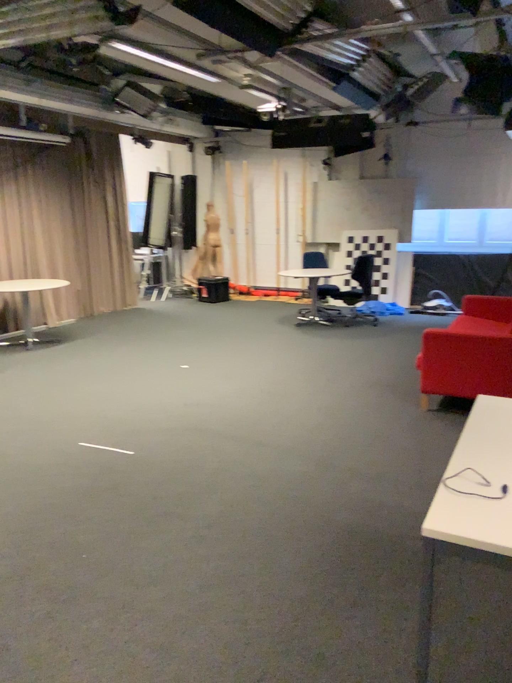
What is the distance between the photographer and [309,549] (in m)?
2.59

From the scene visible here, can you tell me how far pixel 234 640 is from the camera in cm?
204

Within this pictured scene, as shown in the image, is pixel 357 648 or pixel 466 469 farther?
pixel 357 648

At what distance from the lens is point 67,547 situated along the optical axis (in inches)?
103

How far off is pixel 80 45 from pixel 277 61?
5.46 feet

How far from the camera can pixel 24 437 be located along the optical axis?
154 inches

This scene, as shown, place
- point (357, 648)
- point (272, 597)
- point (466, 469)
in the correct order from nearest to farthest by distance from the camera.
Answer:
point (466, 469) → point (357, 648) → point (272, 597)

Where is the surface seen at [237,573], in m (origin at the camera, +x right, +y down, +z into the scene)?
(-0.08, 1.03, 2.42)

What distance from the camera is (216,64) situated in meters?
4.82

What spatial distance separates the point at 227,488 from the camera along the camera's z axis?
3.18 m

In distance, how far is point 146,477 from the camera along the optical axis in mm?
3307

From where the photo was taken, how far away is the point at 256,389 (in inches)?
195

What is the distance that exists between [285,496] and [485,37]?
3510 mm

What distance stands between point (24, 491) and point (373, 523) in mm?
1911

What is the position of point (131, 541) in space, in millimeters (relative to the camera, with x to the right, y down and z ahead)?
(-584, 976, 2658)

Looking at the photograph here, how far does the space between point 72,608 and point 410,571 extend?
1412 millimetres

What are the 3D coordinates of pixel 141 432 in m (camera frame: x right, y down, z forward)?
(-0.80, 0.70, 4.00)

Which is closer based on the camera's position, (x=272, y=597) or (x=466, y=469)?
(x=466, y=469)

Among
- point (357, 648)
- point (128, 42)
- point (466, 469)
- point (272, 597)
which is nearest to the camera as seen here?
point (466, 469)

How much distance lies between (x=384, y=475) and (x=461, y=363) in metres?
1.35

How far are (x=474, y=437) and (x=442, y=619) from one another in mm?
726

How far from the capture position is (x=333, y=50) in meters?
4.36
